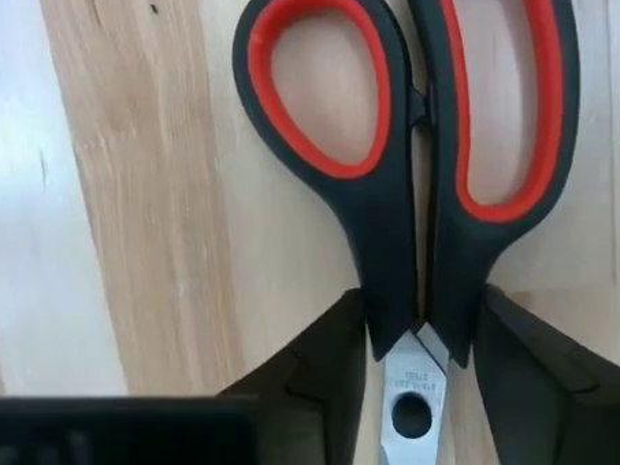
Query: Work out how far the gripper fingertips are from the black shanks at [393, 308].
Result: ~10mm.
